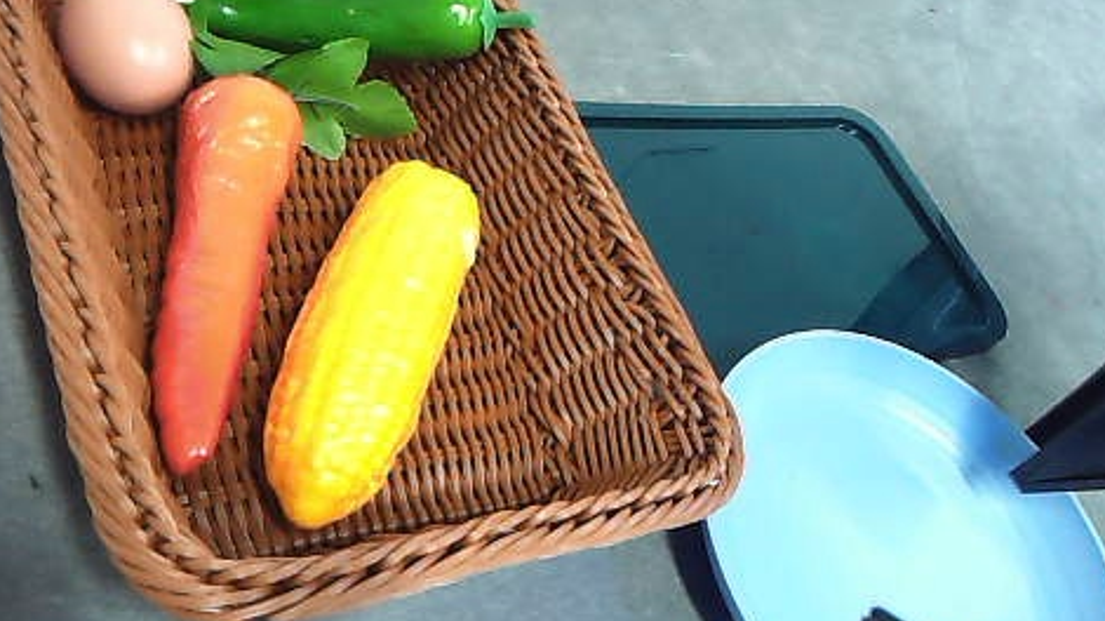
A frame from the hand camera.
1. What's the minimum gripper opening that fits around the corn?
4.4 centimeters
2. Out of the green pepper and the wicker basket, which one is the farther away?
the green pepper
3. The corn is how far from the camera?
32.0 centimeters
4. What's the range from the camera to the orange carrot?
33.1 centimeters
